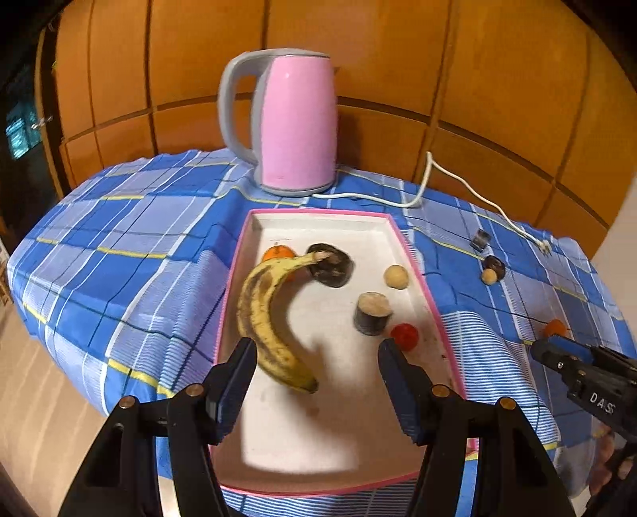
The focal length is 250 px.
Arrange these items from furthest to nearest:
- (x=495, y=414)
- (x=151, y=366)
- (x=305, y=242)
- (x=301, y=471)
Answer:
(x=305, y=242) > (x=151, y=366) > (x=301, y=471) > (x=495, y=414)

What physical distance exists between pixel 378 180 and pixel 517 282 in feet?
1.115

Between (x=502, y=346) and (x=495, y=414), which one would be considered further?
(x=502, y=346)

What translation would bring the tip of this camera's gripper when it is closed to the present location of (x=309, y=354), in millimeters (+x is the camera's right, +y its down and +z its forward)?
(-6, 31, 73)

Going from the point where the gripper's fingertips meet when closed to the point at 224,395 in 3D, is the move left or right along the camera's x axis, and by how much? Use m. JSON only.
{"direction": "left", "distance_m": 0.031}

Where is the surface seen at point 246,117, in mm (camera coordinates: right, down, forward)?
(-170, -386, 483)

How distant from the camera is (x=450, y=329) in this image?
22.9 cm

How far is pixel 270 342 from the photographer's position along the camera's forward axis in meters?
0.178

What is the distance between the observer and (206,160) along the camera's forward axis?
509 millimetres

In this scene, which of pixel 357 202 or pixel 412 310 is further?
pixel 357 202

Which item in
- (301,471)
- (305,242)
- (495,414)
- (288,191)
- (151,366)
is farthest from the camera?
(288,191)

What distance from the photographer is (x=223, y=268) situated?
254 mm

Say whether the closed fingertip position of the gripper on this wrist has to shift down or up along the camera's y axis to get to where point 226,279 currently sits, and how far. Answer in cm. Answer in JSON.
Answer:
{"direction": "up", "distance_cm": 3.2}

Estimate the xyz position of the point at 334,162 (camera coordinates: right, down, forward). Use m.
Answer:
(0.031, -0.201, 0.393)

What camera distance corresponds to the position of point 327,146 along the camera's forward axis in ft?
1.157

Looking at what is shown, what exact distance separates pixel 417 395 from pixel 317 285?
19.2 cm

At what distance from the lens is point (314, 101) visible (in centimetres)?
28.8

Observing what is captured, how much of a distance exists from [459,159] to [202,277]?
558mm

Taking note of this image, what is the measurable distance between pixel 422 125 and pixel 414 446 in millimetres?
554

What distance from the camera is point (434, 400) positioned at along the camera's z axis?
0.069 meters

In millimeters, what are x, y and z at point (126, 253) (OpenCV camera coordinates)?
(-280, -35, 278)

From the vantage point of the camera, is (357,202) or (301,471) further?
(357,202)

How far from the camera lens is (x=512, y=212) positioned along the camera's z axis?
18.61 inches

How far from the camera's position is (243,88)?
43.0 cm

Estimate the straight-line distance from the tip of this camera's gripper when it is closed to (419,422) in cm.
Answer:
7.6

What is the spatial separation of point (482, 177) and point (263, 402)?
0.616 metres

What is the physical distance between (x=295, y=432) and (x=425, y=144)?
1.862 ft
